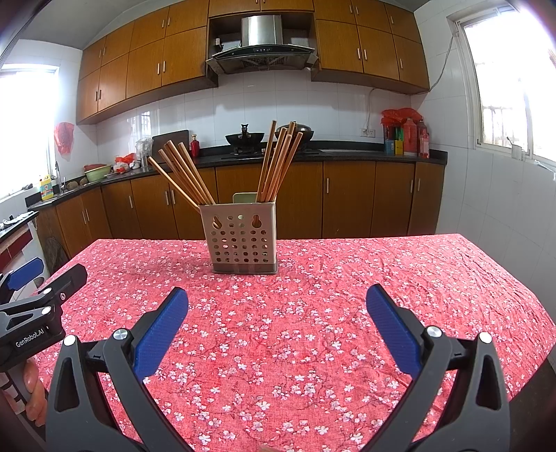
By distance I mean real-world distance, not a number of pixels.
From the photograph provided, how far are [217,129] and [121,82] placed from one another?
1126 mm

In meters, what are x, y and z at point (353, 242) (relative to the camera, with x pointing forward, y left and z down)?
(0.509, -0.188, 0.040)

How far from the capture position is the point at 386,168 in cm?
143.1

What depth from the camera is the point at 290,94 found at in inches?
67.68

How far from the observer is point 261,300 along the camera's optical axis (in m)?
0.331

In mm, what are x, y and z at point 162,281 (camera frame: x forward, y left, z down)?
(372, 228, 111)

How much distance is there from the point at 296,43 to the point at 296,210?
1.646m

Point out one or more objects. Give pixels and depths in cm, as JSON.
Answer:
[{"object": "red floral cloth", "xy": [295, 333], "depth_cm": 26.3}, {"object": "beige perforated utensil holder", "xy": [242, 238], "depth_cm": 37.4}]

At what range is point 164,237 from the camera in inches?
62.82

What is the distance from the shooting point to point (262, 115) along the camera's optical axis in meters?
1.788

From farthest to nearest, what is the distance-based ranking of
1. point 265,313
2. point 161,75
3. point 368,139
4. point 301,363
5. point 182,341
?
1. point 368,139
2. point 161,75
3. point 265,313
4. point 182,341
5. point 301,363

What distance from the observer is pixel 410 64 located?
4.080ft

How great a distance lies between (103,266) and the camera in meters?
0.404

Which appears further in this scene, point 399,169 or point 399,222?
point 399,222

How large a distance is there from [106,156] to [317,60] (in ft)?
8.061

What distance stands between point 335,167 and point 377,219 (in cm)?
55.4

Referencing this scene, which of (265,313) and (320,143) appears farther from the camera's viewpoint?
(320,143)

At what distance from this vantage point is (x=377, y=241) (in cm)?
50.6
